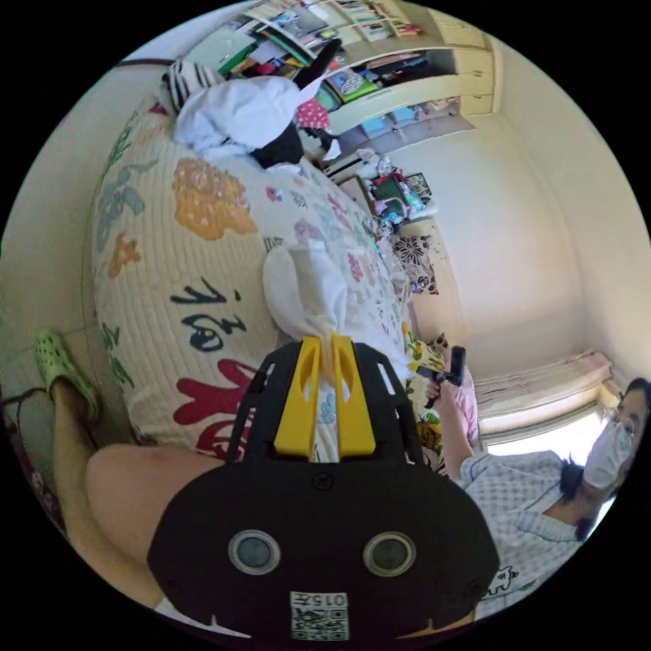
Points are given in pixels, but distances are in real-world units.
**Checking: how far is the spot at column 400, row 474 from the spot at column 424, row 304?**
Roughly 92.1 in.

**distance camera the spot at column 400, row 474**
Roughly 1.8 in.

**Which is nearest the camera out of the spot at column 321, row 432 and the spot at column 190, row 226?**
The spot at column 190, row 226.

